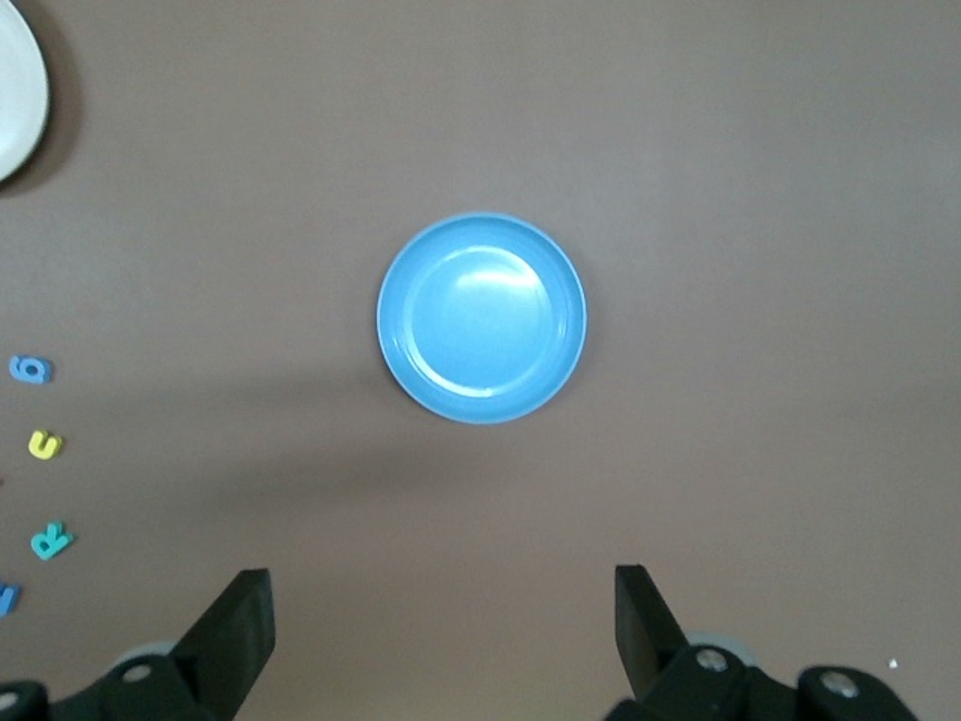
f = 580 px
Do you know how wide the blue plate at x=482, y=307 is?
198 millimetres.
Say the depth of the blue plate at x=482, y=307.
566 millimetres.
